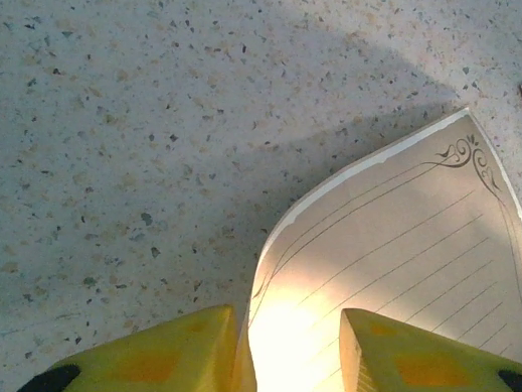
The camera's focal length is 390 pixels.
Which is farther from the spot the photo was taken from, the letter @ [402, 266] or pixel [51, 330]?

the letter @ [402, 266]

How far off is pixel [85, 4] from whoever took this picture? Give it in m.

It's about 0.134 metres away.

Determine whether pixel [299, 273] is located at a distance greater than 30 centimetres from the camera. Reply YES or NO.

NO

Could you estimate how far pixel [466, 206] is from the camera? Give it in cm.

Roughly 17.4 centimetres.

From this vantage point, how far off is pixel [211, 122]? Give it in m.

Roughly 0.147 metres from the viewpoint.

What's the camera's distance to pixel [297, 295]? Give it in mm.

144 millimetres, roughly.

